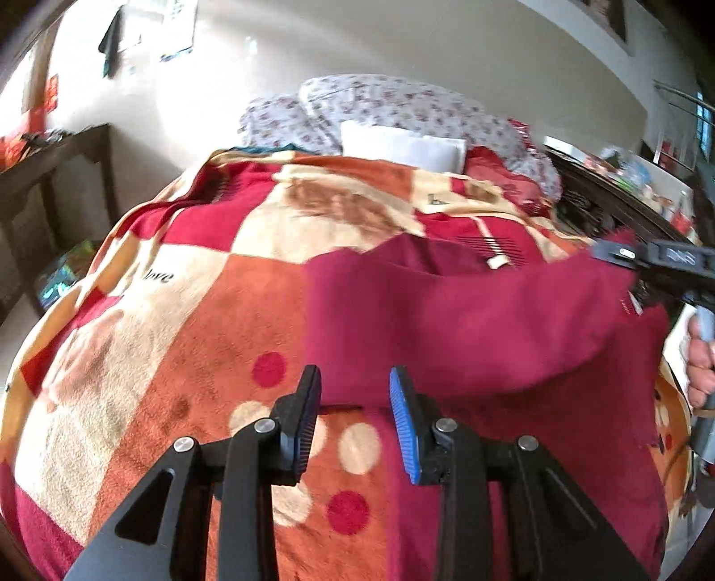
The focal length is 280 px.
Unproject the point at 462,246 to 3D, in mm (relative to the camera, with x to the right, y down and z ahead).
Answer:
(135, -68, 323)

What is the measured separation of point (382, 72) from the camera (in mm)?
873

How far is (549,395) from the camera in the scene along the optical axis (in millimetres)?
208

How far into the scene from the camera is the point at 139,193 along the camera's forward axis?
113.0 centimetres

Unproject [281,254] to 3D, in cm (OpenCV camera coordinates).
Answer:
(-8.0, -5.0, 28.8)

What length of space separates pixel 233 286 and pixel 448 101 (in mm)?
975

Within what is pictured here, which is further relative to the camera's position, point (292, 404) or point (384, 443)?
point (384, 443)

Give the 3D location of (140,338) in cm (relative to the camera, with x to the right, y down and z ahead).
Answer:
(-19.1, 3.3, 18.7)

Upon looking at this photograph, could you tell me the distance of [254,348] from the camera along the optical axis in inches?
8.74

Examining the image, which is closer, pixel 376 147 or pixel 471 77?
pixel 376 147

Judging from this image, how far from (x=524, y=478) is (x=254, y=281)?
271mm

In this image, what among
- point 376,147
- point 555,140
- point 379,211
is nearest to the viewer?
point 379,211

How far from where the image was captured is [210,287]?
0.832 ft

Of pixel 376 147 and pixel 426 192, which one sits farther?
pixel 376 147

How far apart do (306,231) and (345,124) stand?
0.680 meters

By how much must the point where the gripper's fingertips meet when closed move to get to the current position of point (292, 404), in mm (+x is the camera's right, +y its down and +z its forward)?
(-21, 0, -44)

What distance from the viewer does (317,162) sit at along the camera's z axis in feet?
1.584

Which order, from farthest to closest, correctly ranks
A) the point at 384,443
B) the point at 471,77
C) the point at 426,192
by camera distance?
the point at 471,77 > the point at 426,192 > the point at 384,443

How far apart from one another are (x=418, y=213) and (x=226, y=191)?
357 millimetres

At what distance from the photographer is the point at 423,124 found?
78.6 cm

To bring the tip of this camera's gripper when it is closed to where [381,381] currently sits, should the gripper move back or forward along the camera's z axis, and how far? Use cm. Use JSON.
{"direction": "forward", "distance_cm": 5.5}

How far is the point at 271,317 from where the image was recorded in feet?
0.811

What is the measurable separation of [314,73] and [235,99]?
1.227 ft

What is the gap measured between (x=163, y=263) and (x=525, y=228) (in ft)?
2.057

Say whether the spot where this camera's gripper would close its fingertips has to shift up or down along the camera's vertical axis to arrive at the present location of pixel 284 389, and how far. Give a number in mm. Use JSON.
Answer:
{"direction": "down", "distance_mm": 36}

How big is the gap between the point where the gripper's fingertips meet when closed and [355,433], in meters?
0.086

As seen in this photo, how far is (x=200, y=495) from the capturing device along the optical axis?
0.052m
